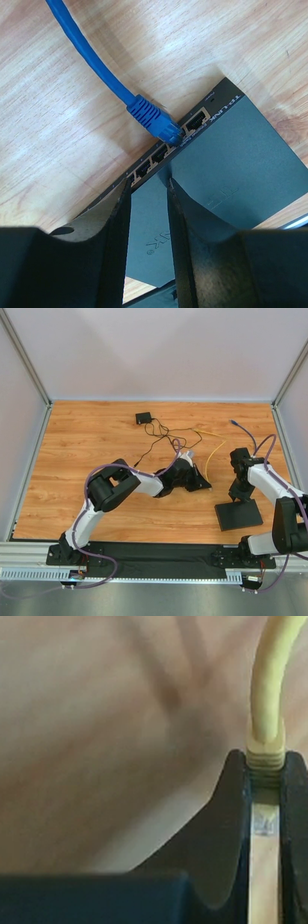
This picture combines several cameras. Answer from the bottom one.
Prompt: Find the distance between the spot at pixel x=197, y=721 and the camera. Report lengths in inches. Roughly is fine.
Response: The camera is 6 inches from the spot at pixel x=197, y=721.

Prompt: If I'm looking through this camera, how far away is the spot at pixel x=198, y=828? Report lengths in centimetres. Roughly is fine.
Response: I'd estimate 10 centimetres.

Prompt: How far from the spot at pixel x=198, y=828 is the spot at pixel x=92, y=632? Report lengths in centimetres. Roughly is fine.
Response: ~4 centimetres

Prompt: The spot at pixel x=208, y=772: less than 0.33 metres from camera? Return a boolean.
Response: true

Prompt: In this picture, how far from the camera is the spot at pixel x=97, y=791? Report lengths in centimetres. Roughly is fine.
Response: I'd say 13 centimetres.

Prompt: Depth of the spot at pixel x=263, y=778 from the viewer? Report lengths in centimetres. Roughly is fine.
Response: I'd say 13 centimetres.

